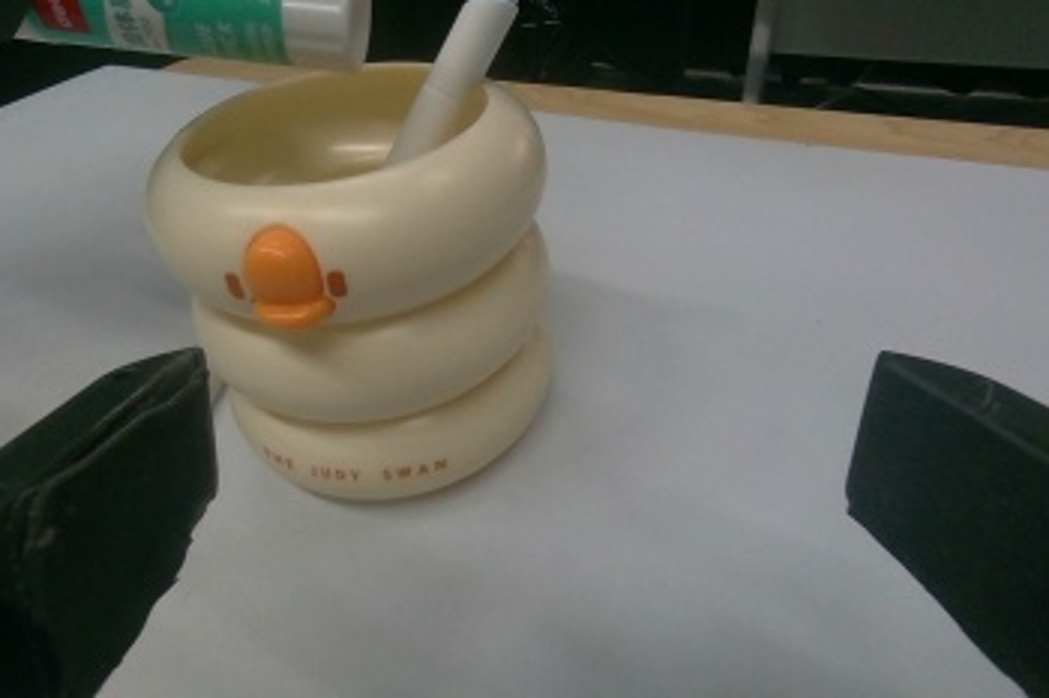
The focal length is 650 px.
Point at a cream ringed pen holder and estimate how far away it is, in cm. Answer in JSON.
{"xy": [361, 268], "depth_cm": 13.4}
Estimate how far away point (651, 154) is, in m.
0.346
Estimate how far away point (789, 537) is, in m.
0.171
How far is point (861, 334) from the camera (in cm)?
22.5
